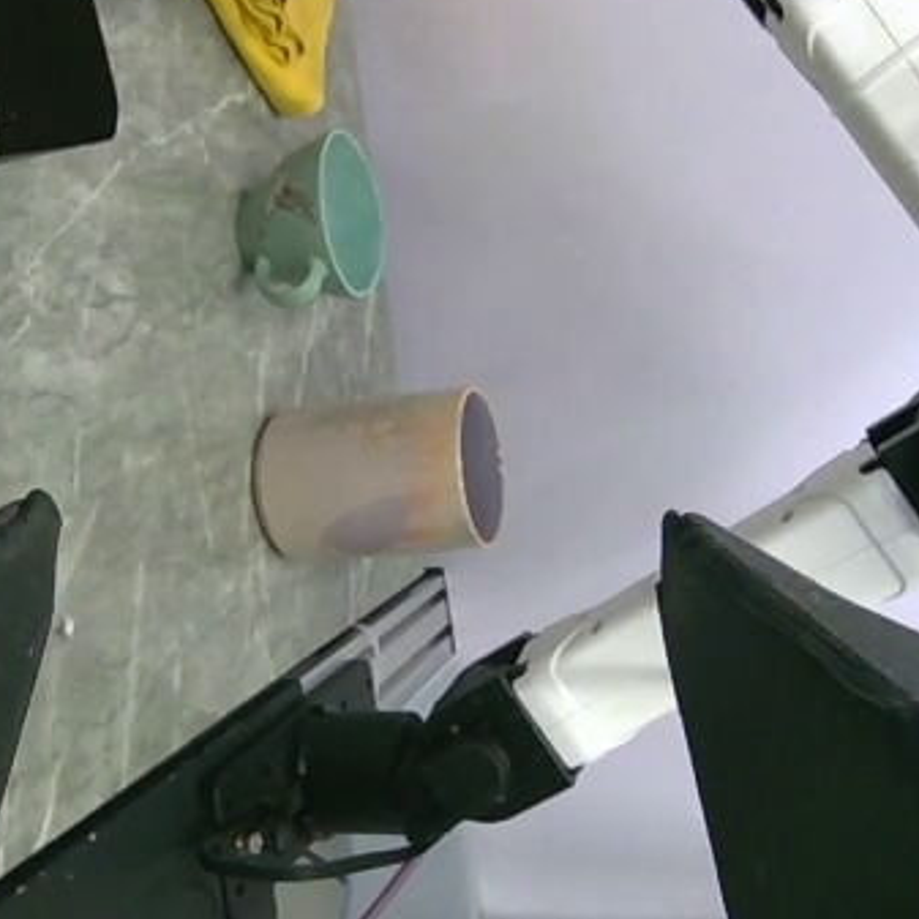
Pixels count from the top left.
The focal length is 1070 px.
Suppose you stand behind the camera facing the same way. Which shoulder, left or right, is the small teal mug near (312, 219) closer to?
left

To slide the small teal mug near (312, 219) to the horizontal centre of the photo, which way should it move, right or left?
right

